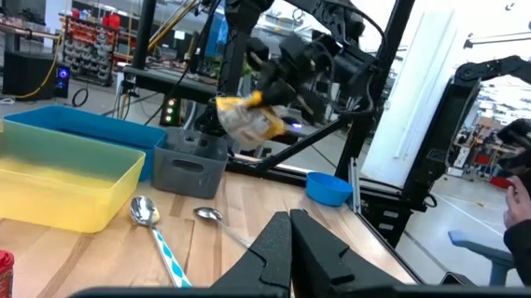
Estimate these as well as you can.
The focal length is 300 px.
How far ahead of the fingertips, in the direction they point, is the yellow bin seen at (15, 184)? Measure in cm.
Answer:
about 22.8 cm
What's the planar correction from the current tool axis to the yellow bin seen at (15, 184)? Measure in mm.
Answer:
left 299 mm and down 81 mm
